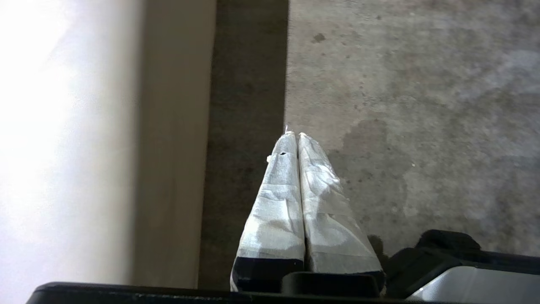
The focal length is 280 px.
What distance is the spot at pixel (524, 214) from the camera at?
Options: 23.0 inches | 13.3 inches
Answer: 23.0 inches
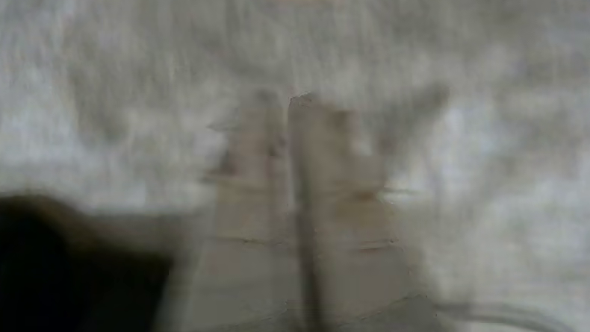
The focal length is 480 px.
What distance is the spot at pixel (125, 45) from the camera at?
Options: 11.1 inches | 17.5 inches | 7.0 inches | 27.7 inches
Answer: 11.1 inches
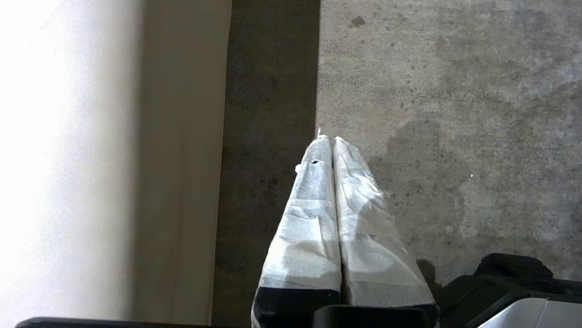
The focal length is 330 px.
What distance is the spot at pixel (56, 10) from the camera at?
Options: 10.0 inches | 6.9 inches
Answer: 6.9 inches
